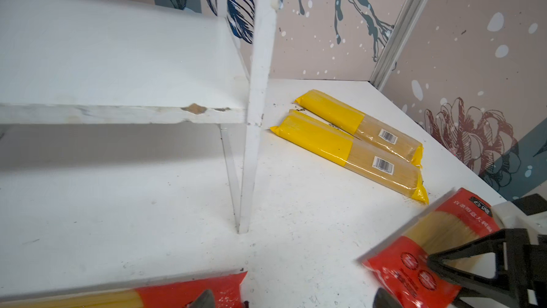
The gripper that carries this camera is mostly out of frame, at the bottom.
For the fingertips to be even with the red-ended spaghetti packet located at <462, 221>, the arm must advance 18.9 centimeters.
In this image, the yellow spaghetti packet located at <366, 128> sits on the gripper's right.
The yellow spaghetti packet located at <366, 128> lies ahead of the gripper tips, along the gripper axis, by 38.6 centimeters.
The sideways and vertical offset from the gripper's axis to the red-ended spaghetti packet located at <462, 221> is 26.1 centimeters right and 10.6 centimeters down.
